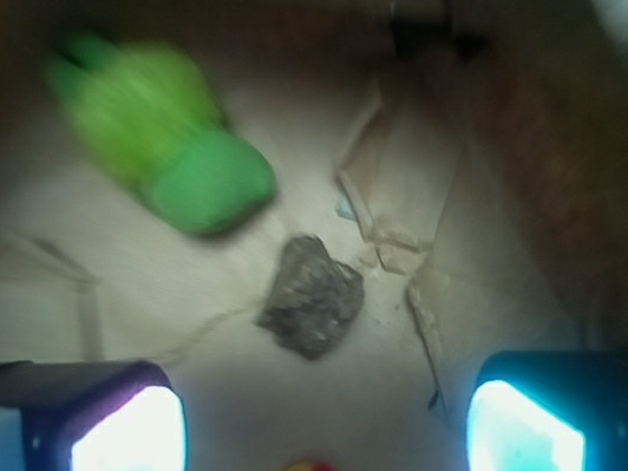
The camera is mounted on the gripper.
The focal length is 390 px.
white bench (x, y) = not in view
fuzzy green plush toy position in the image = <164, 139>
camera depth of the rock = 5.1 inches
